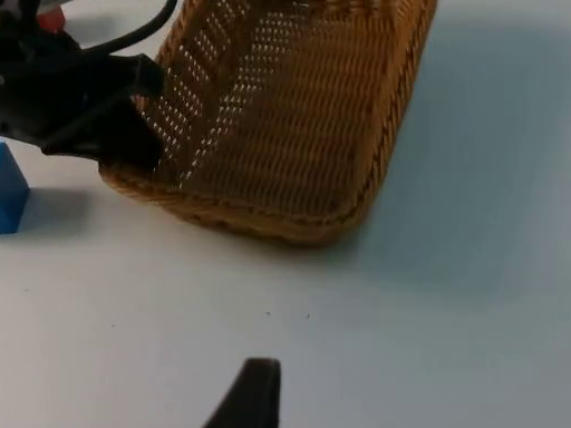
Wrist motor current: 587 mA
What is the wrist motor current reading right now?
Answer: The wrist motor current is 587 mA.
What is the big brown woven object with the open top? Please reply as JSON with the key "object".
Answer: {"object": "wicker basket"}
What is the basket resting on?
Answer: The basket is resting on a pale, whitish tabletop-like surface.
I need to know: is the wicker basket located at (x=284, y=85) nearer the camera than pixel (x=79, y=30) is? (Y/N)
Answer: Y.
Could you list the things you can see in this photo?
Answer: I can see a brown wicker basket, a black gripper, a blue block at the left edge, and part of something red in the top left corner, all on a pale surface.
